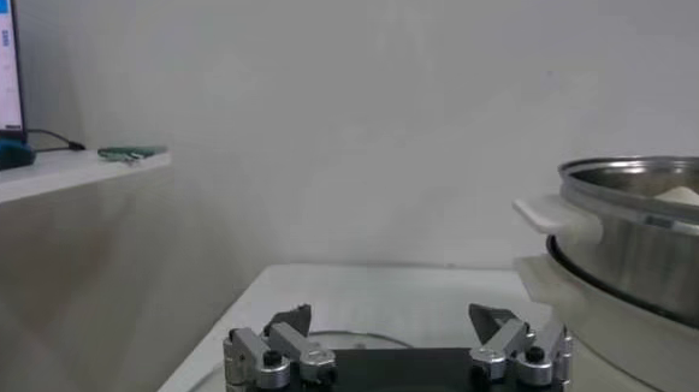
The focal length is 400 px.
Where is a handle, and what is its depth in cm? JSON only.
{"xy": [555, 217], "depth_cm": 30.0}
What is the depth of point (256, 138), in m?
0.673
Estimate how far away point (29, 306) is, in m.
0.815
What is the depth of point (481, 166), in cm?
64.8
